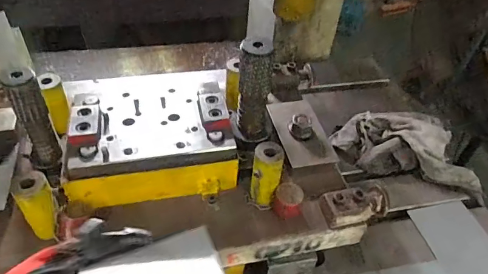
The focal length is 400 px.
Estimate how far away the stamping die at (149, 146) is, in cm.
60.4
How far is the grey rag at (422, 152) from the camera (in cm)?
81.9
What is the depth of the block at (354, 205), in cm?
56.2
